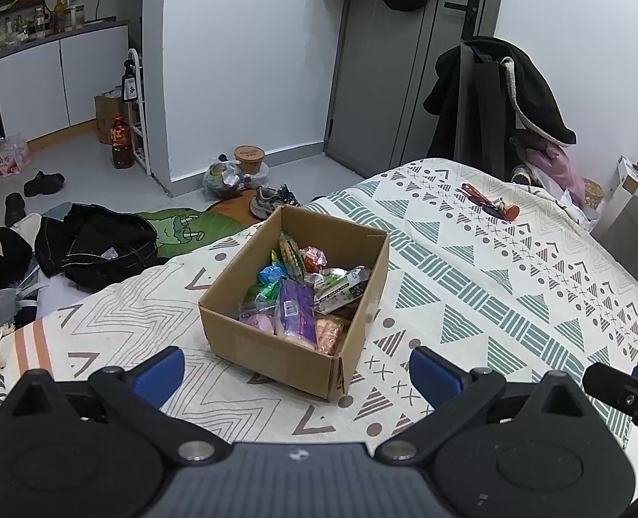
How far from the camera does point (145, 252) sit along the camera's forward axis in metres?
0.93

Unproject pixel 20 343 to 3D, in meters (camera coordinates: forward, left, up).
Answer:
(0.309, 0.379, -0.106)

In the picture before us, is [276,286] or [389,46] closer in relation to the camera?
[276,286]

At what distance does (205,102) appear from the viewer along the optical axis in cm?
124.6

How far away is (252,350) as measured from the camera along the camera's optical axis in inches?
12.70

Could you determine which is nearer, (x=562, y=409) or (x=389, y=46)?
(x=562, y=409)

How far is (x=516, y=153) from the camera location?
94.1cm

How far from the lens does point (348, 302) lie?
0.39 metres

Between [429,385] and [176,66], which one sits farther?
[176,66]

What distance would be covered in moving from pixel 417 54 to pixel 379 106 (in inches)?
12.98

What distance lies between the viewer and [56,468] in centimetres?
4.1

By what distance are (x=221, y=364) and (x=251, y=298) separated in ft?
0.28

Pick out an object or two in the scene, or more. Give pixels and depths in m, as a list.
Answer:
- bedspread (511, 291): 0.506 m
- open cardboard box (271, 352): 0.311 m
- green mat (181, 233): 1.196 m

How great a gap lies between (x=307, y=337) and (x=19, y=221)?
149.3 cm

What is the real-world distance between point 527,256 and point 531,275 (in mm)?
61

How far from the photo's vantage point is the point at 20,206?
1.12m

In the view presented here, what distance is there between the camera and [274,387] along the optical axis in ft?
1.17

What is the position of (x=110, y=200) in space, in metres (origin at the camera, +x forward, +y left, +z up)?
(1.307, 0.905, 0.263)
